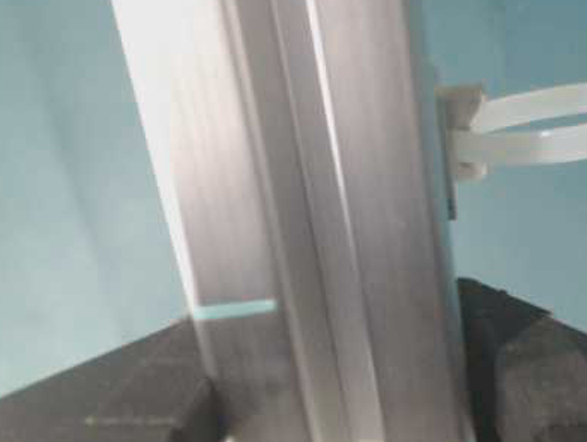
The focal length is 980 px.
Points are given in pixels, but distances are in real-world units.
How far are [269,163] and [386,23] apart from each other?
0.065 feet

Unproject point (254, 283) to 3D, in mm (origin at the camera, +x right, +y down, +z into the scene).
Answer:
(-4, 7, 113)

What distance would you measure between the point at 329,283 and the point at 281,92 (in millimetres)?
23

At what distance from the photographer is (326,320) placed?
0.117 m

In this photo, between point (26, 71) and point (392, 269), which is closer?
point (392, 269)

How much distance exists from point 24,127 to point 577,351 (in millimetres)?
395

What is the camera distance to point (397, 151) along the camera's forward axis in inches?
4.26

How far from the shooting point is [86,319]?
1.665 ft

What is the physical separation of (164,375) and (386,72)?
1.61 inches

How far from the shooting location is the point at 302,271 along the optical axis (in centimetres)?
11.4

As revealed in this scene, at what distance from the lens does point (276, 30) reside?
0.107 m

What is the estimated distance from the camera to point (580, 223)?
0.436m

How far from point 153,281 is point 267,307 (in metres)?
0.386

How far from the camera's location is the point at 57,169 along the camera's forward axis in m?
0.475

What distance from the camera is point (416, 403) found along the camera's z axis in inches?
4.60

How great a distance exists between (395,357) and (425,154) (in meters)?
0.025

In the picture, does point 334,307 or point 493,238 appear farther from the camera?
point 493,238

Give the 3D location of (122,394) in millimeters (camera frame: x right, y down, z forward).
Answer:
(-18, 18, 101)

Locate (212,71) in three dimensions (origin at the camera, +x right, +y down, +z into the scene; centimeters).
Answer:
(-0.9, -1.6, 10.7)

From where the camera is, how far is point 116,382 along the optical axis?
0.104m

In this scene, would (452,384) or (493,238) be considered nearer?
(452,384)
